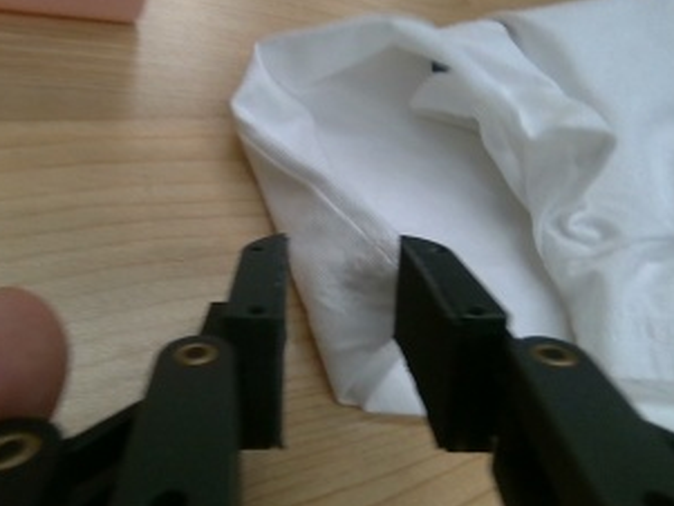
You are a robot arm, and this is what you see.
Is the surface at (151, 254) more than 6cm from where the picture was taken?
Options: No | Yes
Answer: Yes
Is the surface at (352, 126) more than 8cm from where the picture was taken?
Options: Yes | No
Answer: Yes
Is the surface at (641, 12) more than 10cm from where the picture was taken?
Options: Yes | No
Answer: Yes
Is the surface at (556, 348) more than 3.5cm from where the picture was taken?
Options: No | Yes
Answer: Yes
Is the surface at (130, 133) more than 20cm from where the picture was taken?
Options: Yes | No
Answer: No
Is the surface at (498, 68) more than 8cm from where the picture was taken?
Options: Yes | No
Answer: Yes
